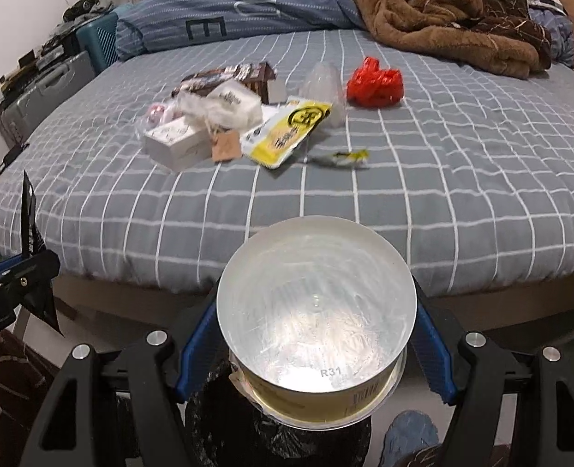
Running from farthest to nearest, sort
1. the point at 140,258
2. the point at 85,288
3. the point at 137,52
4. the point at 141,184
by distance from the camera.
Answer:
1. the point at 137,52
2. the point at 85,288
3. the point at 141,184
4. the point at 140,258

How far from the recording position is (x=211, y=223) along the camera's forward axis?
0.880ft

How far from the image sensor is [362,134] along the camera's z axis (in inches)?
12.76

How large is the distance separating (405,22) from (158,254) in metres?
0.800

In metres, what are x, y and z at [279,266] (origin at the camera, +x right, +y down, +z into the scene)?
(-0.002, 0.011, 0.094)

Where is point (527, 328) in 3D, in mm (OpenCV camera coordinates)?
(661, 290, 554)

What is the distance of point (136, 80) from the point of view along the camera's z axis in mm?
656

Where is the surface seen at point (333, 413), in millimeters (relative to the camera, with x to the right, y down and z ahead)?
(15, 66, 88)

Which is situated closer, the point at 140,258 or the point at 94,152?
the point at 140,258

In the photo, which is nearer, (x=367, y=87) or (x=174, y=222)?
(x=174, y=222)

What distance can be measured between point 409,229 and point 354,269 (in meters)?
0.174

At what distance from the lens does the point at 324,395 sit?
0.225 ft

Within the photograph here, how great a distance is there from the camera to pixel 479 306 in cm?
30.5

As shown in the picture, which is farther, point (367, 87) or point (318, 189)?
point (367, 87)

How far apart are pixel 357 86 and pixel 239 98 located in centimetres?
16.4

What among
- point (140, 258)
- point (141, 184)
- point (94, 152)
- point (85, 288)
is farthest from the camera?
point (85, 288)

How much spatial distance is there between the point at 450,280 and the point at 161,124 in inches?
15.60

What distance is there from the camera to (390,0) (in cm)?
57.6

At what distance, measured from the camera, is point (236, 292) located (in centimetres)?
8.9

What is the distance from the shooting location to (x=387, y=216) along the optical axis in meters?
0.245

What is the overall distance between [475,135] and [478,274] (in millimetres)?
211

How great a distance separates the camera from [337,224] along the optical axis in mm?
101

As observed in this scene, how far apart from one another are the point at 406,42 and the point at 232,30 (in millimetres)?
582
